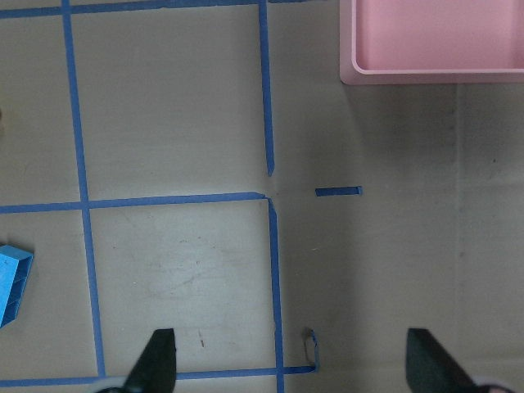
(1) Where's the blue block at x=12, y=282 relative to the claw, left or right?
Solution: left
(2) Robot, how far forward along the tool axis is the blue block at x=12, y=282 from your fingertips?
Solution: 298 millimetres
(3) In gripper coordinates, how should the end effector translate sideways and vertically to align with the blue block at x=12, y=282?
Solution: 326 millimetres left, then 82 millimetres down
